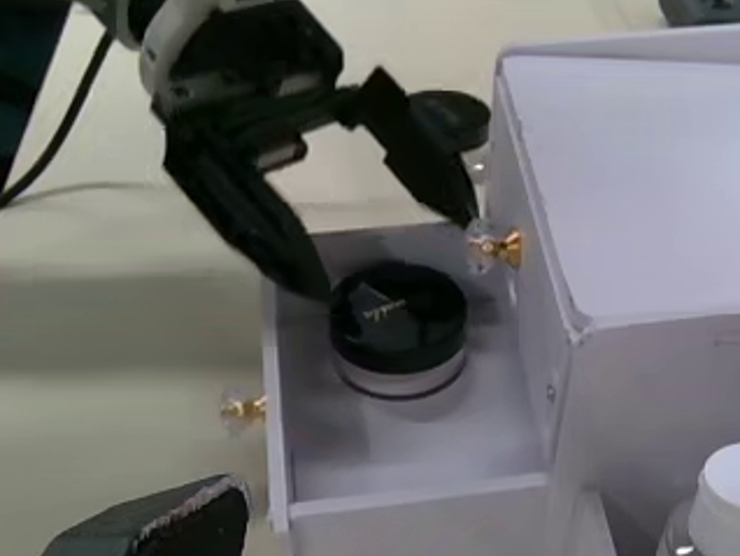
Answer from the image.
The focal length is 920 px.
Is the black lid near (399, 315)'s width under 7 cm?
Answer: Yes.
